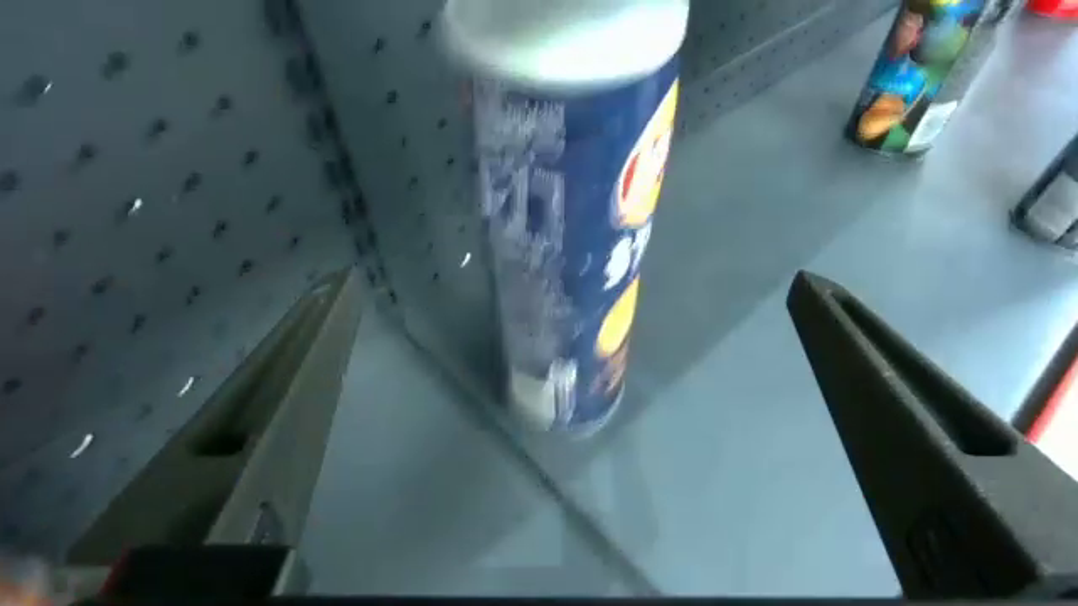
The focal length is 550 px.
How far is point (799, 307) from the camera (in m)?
0.123
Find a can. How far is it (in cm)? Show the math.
Pixel: (940, 39)
Endpoints: (885, 45), (967, 89)
Apparent size = √((967 − 885)² + (89 − 45)²) = 93 px
Real size ≈ 6.7 cm
Distance = focal length × real size / apparent size = 550 × 6.7 / 93 = 39.6 cm
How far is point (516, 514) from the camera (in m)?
0.274
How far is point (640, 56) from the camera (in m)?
0.148
